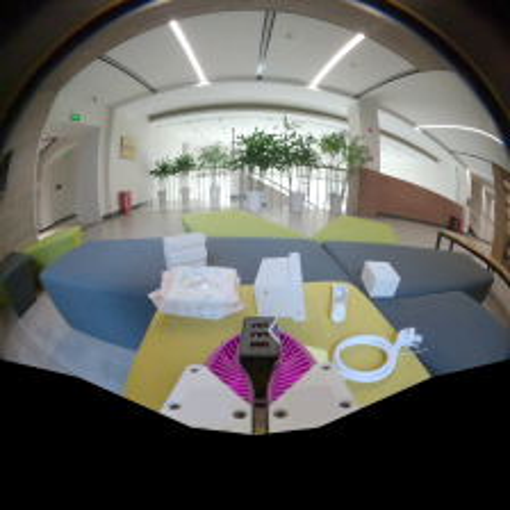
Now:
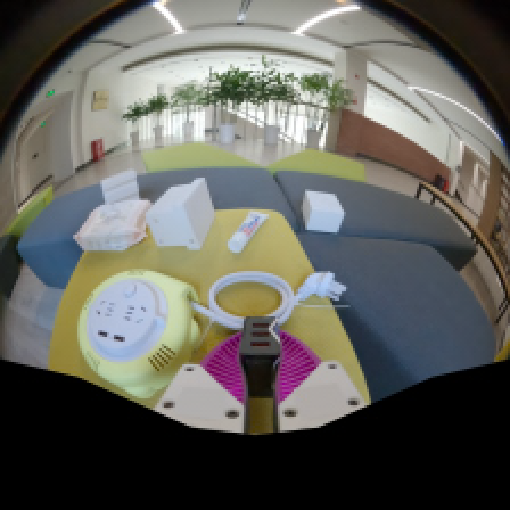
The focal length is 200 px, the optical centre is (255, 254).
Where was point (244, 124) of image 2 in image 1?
[271, 191]
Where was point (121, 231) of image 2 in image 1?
[219, 299]
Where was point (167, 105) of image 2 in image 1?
[194, 167]
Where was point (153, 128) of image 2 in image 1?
[180, 190]
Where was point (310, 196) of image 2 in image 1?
[372, 267]
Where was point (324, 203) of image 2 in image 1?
[383, 272]
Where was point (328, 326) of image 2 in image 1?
[416, 365]
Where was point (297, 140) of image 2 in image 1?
[320, 205]
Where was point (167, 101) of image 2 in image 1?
[194, 162]
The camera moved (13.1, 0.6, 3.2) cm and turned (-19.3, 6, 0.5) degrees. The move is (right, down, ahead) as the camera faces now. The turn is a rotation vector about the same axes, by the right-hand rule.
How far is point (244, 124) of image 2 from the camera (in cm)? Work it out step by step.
Match in image 1: (271, 191)
Lens distortion: too large to triangulate
Depth by eye ~ 394.0 cm
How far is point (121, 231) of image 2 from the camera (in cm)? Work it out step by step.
Match in image 1: (219, 299)
Lens distortion: too large to triangulate
Depth by eye ~ 27.2 cm
